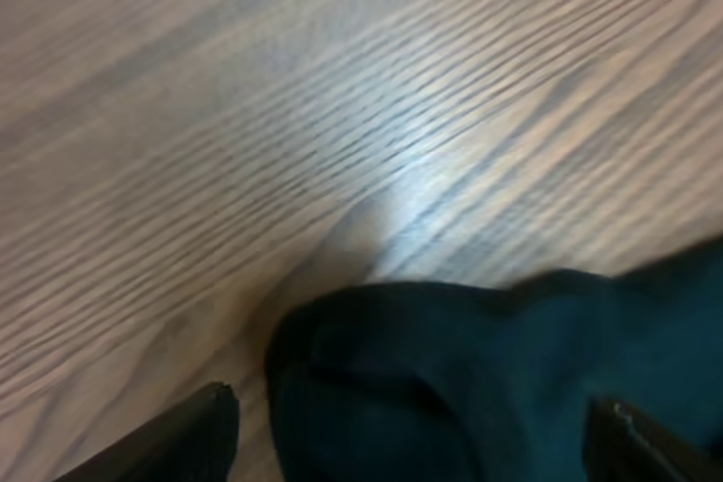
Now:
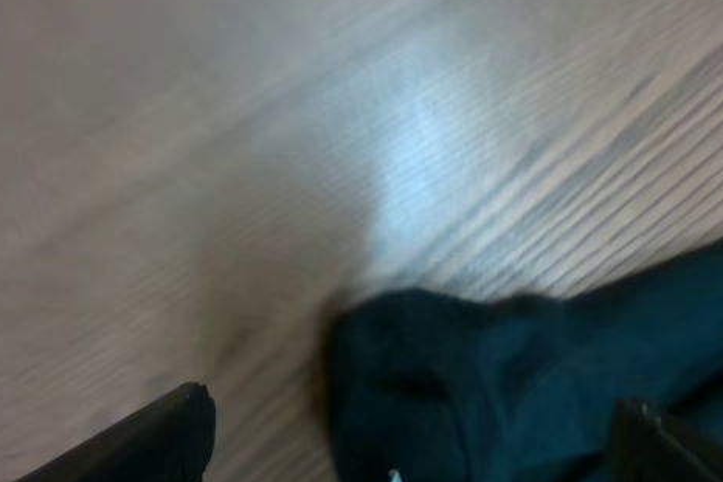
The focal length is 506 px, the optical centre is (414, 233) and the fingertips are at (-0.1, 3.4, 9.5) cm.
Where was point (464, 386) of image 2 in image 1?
[473, 400]
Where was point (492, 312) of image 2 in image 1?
[513, 298]
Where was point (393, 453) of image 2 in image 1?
out of view
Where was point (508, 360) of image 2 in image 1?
[538, 359]
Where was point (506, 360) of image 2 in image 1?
[535, 360]
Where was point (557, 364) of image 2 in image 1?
[602, 365]
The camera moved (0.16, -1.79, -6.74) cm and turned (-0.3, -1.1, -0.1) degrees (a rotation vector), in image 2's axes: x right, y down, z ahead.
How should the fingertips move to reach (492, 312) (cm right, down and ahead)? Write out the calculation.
Match in image 1: (513, 298)
Lens distortion: small
Without the rotation = (513, 298) rotated by (0.3, 1.1, 0.1) degrees = (523, 296)
Shift in x = 523 − 492 = 31 px
Pixels from centre = 523 − 414 = 109 px
Depth = (focal length × move right − pixels from centre × move ahead) / shift = (506 × 0.16 − 109 × (-6.74)) / 31 = (80.96 − (-734.66)) / 31 = 815.62 / 31 = 26.3 cm
Right of the camera = (x − centre x) × depth / focal length = (492 − 414) × 26.3 / 506 = 4.1 cm
Down from the camera = (y − centre y) × depth / focal length = (312 − 233) × 26.3 / 506 = 4.1 cm
Offset = (right, down, depth) − fingertips = (4.1, 4.1, 26.3) − (-0.1, 3.4, 9.5) = (4.2, 0.7, 16.8) cm
Between the fingers? no
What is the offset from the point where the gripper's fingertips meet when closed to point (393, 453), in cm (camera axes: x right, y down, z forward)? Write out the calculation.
Match in image 1: out of view, so can't triangulate
Depth ≈ 25.9 cm
Right of the camera = (x − centre x) × depth / focal length = (393 − 414) × 25.9 / 506 = -1.1 cm
Down from the camera = (y − centre y) × depth / focal length = (453 − 233) × 25.9 / 506 = 11.3 cm
Offset = (right, down, depth) − fingertips = (-1.1, 11.3, 25.9) − (-0.1, 3.4, 9.5) = (-1.0, 7.9, 16.4) cm
Between the fingers? no
